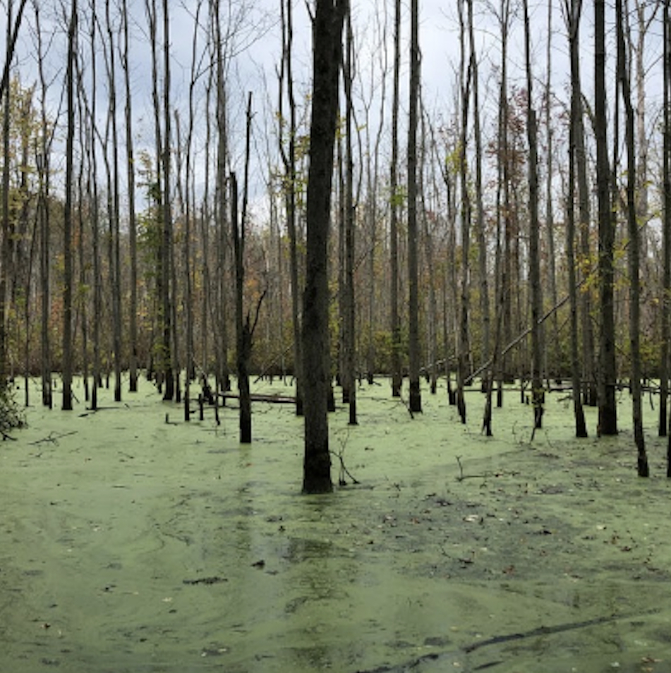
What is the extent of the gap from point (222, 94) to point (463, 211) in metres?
5.45

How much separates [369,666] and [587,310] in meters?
5.87

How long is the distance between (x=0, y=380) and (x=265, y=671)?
24.5 ft

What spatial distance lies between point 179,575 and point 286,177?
732 cm

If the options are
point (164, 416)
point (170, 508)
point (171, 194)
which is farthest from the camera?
point (171, 194)

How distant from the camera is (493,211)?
1772 centimetres

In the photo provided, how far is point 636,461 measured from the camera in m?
6.62

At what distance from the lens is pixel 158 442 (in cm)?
797

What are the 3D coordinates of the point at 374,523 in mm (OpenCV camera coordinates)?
(227, 1095, 4379)

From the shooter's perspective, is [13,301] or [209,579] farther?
[13,301]

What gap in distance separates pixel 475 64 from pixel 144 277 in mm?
7768

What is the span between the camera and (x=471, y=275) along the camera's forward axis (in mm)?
23376

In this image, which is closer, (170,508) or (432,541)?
(432,541)

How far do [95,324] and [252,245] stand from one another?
16063mm

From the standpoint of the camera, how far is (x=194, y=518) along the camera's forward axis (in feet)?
14.6

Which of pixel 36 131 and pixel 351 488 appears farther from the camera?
pixel 36 131

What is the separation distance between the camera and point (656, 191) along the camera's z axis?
12201 millimetres

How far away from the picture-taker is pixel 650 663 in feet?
8.20

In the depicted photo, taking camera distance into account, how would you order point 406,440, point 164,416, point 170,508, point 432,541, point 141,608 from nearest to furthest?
point 141,608
point 432,541
point 170,508
point 406,440
point 164,416

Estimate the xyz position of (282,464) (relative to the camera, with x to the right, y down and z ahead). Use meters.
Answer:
(-0.46, 1.11, 6.46)

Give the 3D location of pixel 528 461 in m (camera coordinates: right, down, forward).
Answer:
(1.73, 1.12, 6.73)

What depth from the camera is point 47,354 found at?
12.0m

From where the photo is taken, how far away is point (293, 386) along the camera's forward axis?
1684cm
